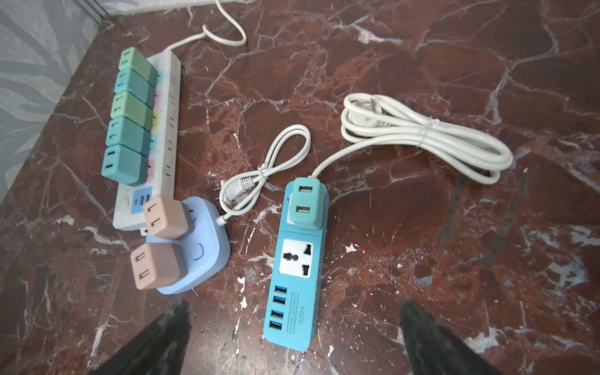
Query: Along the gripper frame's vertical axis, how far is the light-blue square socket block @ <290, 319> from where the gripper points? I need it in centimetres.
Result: down by 11.5 centimetres
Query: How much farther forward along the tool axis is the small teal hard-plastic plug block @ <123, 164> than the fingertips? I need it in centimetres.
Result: 20.6 centimetres
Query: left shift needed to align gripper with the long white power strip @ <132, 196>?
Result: yes
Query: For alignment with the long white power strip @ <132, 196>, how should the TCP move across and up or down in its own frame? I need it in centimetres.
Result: left by 23.1 centimetres, then down by 6.2 centimetres
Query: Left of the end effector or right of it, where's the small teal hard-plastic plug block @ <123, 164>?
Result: left
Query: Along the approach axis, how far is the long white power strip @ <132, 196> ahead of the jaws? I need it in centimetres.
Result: 21.5 centimetres
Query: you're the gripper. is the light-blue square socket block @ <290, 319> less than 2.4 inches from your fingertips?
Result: no
